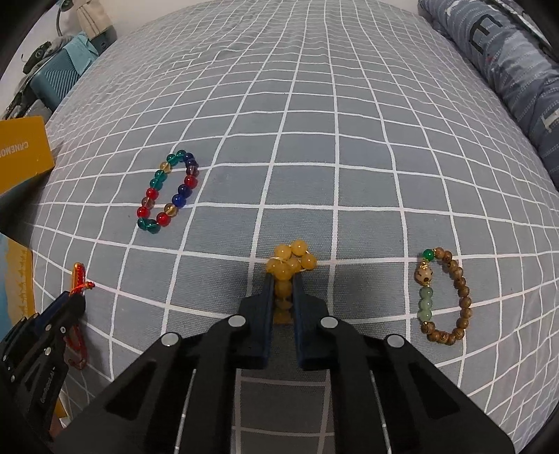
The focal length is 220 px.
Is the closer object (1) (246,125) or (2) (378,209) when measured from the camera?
(2) (378,209)

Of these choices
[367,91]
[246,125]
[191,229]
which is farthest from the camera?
[367,91]

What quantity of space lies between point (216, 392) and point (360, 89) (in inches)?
11.84

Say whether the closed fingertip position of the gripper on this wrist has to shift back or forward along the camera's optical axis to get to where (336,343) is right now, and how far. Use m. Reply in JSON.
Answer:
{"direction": "back", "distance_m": 0.064}

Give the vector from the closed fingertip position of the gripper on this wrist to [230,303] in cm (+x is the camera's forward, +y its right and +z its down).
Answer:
(-1.2, -3.3, 0.8)

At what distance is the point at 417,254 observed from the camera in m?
0.125

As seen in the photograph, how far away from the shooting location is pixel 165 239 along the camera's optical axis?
13.7cm

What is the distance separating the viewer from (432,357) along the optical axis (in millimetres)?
95

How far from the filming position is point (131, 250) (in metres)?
0.133

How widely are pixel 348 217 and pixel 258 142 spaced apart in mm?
99

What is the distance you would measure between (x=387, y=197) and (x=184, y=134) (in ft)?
0.640

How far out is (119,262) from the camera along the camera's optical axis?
129 mm

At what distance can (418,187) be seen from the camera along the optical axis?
148 mm

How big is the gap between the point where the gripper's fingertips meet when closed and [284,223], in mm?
40

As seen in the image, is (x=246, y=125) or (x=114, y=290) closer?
(x=114, y=290)

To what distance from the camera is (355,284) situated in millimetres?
120

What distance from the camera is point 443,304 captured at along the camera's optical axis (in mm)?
108

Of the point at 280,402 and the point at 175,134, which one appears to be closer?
the point at 280,402

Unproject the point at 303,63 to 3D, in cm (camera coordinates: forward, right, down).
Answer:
(25.1, 2.6, -24.3)

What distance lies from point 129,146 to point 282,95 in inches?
7.26

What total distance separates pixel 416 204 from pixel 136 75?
1.864 ft

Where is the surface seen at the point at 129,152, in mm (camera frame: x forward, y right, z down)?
(183, -173, -84)

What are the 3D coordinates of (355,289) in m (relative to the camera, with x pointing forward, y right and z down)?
(0.119, 0.041, 0.037)

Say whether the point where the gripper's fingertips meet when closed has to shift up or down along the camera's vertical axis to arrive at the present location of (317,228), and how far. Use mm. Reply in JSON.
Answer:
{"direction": "up", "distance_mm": 36}

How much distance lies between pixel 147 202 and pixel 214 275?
0.086 meters

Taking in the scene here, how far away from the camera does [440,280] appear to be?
0.115 meters

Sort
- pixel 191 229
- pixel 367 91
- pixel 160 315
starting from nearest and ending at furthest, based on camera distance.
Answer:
pixel 160 315 < pixel 191 229 < pixel 367 91
